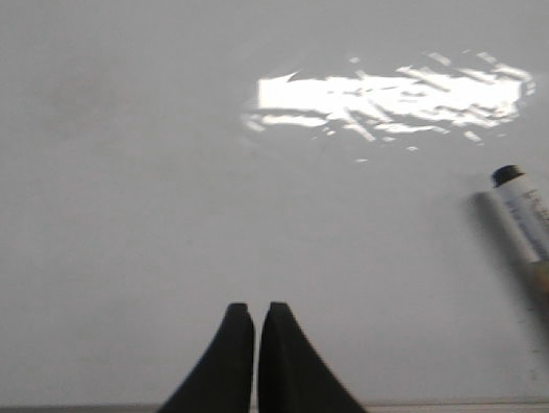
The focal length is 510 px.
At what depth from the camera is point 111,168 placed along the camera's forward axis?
25.6 cm

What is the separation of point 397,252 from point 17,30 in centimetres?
22.8

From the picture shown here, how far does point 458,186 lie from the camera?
0.895ft

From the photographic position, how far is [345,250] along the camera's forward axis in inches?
10.20

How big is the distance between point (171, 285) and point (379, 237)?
106 mm

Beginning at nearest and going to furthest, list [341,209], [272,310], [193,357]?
1. [272,310]
2. [193,357]
3. [341,209]

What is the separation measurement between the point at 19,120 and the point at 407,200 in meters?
0.202

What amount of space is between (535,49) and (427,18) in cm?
6.5

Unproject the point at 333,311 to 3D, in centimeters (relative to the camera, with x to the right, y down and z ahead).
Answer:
(2.9, 5.1, 25.2)

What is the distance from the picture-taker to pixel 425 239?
0.866 feet

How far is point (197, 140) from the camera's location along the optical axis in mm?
264

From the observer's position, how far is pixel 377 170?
271mm

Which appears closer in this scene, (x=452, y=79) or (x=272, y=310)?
(x=272, y=310)

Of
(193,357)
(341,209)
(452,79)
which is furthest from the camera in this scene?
(452,79)

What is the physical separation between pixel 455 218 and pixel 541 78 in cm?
10.0

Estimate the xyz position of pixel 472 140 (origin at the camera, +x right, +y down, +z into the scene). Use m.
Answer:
(0.106, -0.036, 0.281)

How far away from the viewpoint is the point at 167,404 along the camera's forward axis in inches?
2.97

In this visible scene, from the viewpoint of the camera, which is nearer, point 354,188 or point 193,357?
point 193,357

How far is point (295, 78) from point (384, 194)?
0.079 metres

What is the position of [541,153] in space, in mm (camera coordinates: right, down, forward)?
(144, -29, 283)

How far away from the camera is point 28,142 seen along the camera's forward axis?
25.4 centimetres

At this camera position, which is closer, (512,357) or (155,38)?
(512,357)

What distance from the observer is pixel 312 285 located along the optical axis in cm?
25.4
